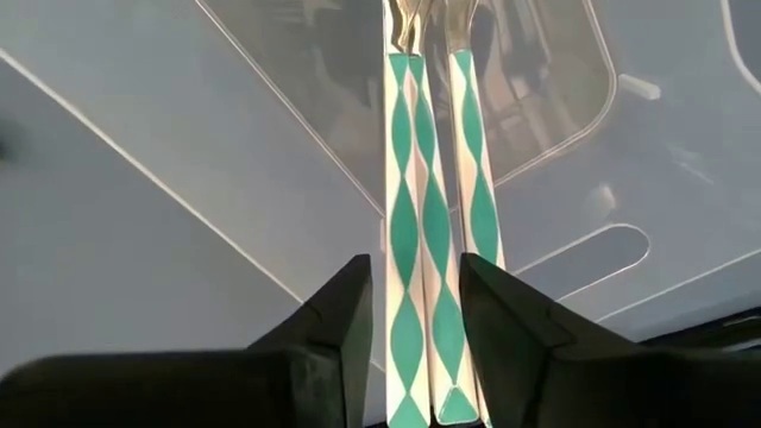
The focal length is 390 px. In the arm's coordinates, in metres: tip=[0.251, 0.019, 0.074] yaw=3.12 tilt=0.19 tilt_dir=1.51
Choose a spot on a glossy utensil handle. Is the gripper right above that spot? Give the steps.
Glossy utensil handle: pixel (450, 366)
Spot straight below the gripper: (415, 263)
Offset right in the picture: about 0.013 m
Offset up in the picture: about -0.034 m
Picture right, in the arm's axes = (cos(yaw), sin(yaw)) = (cos(3.12), sin(3.12)) = (-1.000, 0.022)
Picture up, in the arm's axes = (-sin(yaw), cos(yaw)) = (-0.022, -1.000)
Move = offset right * picture right + offset up * picture up = 0.013 * (-1.000, 0.022) + (-0.034) * (-0.022, -1.000) = (-0.012, 0.034) m
New position = tip + move = (0.251, 0.019) + (-0.012, 0.034) = (0.239, 0.053) m
Length of the move = sqrt((-0.012)^2 + 0.034^2) = 0.036 m
Lined up (within 0.02 m)? 0.036 >= 0.02, so no
